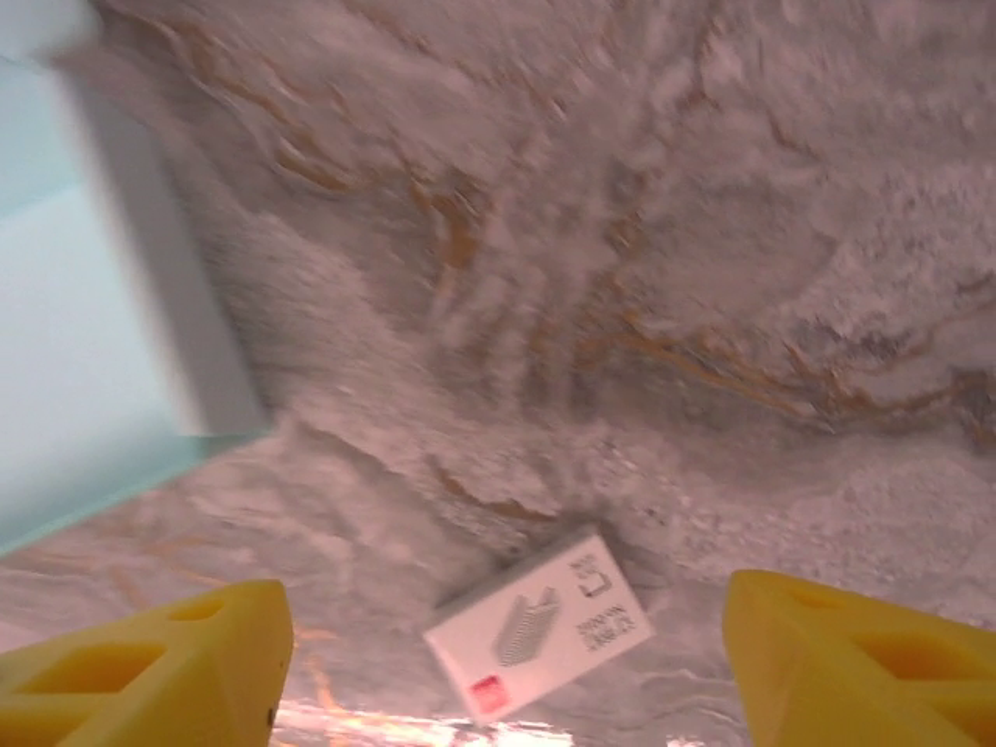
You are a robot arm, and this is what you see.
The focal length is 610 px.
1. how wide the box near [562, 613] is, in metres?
about 0.032 metres
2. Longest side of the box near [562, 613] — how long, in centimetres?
about 5.3 centimetres
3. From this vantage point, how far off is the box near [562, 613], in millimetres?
about 161 millimetres
